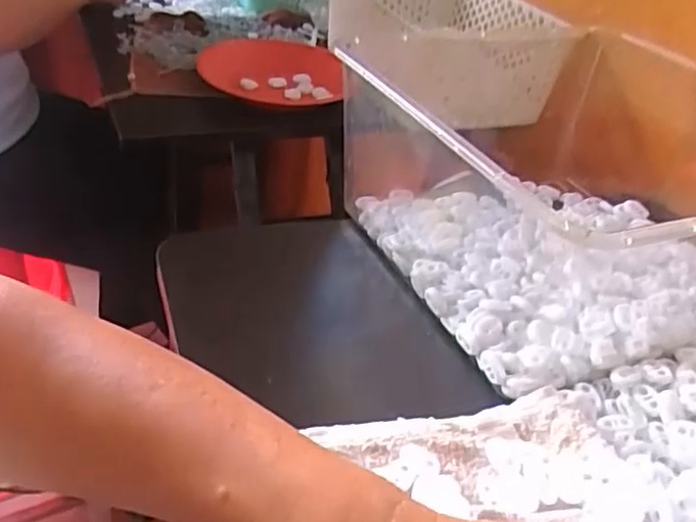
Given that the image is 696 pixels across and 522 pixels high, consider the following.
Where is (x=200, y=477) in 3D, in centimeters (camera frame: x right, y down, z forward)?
(-5.7, 8.4, 24.9)

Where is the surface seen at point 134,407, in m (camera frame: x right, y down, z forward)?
(-0.088, 0.060, 0.261)

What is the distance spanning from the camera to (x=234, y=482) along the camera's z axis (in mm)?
246

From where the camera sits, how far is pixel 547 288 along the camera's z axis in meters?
0.486

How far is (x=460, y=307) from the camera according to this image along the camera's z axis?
1.532ft

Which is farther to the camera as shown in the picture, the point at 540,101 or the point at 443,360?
the point at 540,101

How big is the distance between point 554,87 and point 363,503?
655 mm

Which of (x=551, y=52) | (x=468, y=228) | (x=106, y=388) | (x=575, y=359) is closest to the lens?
(x=106, y=388)

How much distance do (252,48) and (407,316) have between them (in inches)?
19.52

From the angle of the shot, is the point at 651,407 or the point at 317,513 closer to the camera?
the point at 317,513

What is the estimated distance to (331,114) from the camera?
0.708 metres

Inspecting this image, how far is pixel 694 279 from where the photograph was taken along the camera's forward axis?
20.58 inches

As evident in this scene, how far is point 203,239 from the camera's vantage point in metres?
0.531

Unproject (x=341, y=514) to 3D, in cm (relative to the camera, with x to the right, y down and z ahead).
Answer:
(-0.2, 9.1, 23.4)

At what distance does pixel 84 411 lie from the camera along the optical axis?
0.879 ft

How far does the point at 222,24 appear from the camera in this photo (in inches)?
36.75

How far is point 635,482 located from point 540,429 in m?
0.055

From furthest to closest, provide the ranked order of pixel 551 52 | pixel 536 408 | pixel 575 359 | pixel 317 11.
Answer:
pixel 317 11 → pixel 551 52 → pixel 575 359 → pixel 536 408

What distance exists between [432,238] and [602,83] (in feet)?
0.889

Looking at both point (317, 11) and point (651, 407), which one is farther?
point (317, 11)

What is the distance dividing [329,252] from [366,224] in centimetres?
4.5

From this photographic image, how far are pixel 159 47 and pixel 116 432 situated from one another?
0.705 m

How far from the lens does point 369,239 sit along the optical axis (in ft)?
1.769
